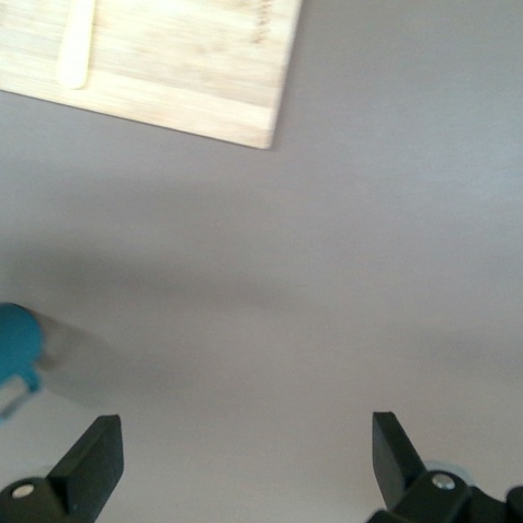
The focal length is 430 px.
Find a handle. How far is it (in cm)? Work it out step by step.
Pixel: (71, 74)
Opposite edges: (62, 42), (90, 45)
Size in the image = sqrt((90 - 62)^2 + (45 - 42)^2) = 28 px
True size: about 2.6 cm
Distance = focal length * true size / size in the image = 430 * 2.6 / 28 = 39.9 cm
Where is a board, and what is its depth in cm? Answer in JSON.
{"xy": [196, 66], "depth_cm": 38.1}
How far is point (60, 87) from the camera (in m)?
0.396
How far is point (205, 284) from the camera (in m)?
0.439
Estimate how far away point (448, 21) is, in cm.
37.5
